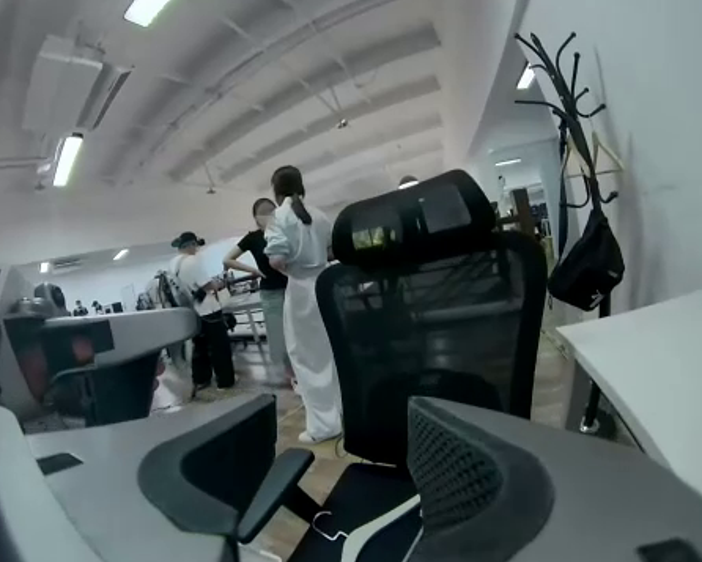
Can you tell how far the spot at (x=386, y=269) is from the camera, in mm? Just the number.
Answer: 569
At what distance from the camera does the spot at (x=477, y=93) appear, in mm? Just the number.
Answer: 1949
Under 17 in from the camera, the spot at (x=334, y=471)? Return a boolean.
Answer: False
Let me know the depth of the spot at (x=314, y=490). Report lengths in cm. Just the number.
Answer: 90.5
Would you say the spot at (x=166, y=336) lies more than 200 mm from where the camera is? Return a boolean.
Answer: False
